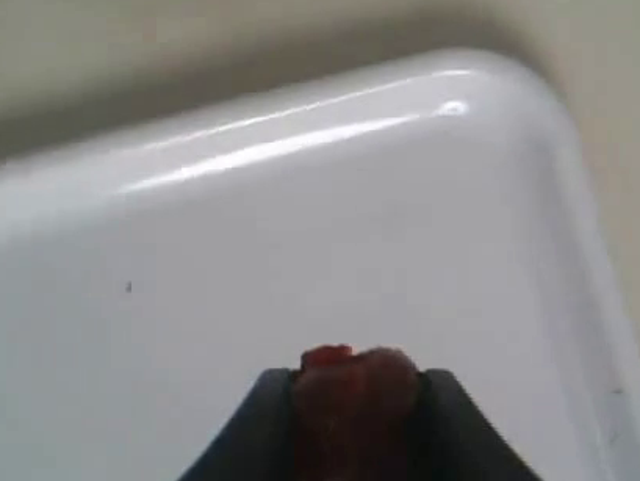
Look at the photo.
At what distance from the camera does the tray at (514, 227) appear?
About 20.3 cm

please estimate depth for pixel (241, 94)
About 20.6 cm

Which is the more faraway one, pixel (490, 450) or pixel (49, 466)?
Pixel (49, 466)

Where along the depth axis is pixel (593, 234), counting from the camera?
About 20.2 cm

